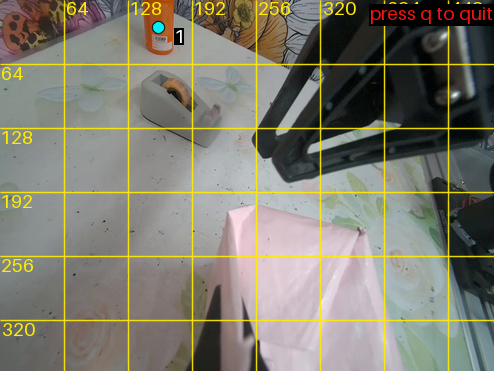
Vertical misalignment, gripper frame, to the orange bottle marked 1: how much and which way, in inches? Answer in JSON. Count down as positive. {"down_in": -5.8}
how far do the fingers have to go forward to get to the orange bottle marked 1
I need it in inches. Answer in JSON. {"result_in": 15.5}
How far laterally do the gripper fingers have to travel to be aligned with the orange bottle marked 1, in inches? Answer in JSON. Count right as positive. {"right_in": -4.7}
